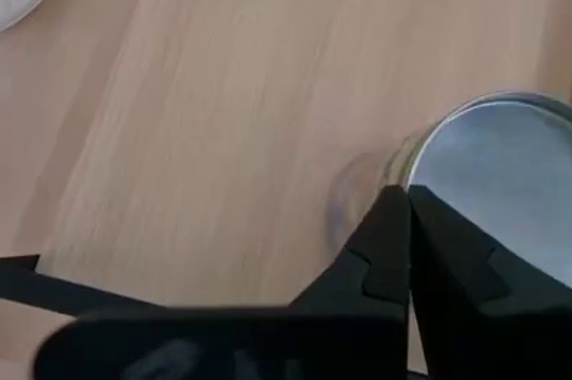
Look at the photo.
The round grey-topped can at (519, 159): left or right of the hand?
Answer: right
Along the viewing direction, how far away is the round grey-topped can?
Answer: 5.0 inches
